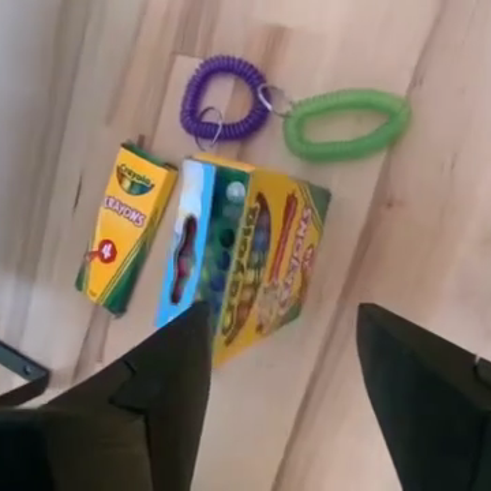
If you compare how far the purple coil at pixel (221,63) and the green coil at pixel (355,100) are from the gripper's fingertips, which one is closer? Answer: The green coil.
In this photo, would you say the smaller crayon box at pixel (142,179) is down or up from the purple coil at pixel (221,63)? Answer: Down.
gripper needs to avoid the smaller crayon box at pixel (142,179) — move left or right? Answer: Right.
